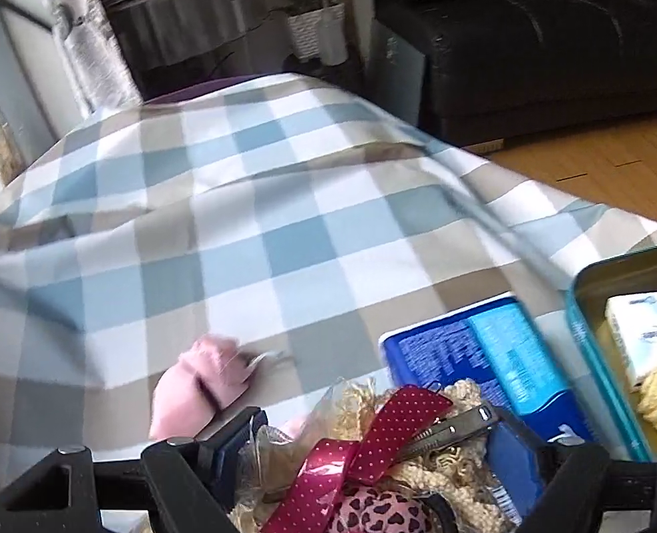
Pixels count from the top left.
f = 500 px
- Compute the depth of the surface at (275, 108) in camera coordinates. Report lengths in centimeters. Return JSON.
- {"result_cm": 65.9}
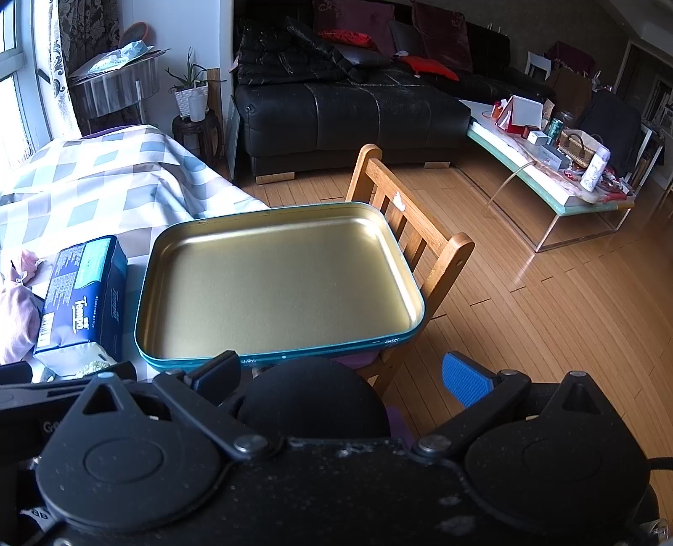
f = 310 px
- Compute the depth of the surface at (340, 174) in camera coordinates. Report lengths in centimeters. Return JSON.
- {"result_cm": 123.4}
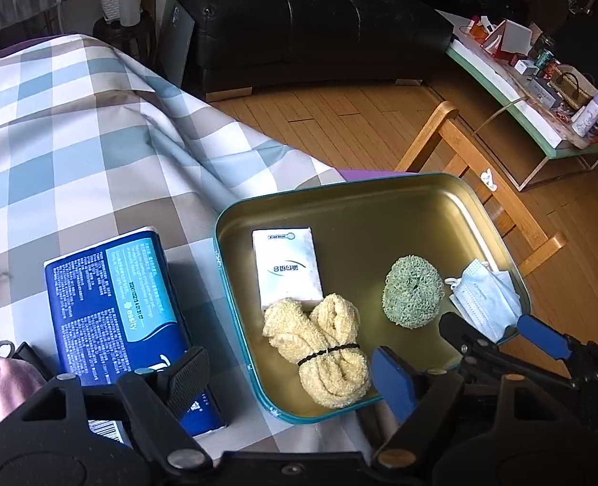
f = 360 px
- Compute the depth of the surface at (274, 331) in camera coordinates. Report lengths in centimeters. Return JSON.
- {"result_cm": 25.3}
